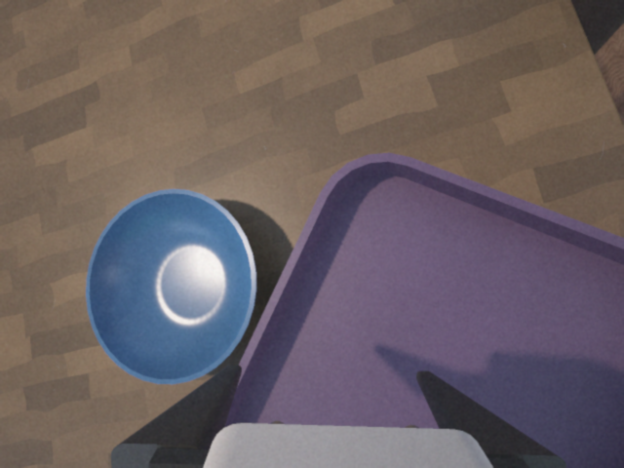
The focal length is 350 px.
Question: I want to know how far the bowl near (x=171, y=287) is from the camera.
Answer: 10.2in.

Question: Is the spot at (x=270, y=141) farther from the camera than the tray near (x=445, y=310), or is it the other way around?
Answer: The spot at (x=270, y=141).

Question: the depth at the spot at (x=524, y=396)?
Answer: 7.9in.

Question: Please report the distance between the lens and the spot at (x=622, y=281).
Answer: 7.7in.

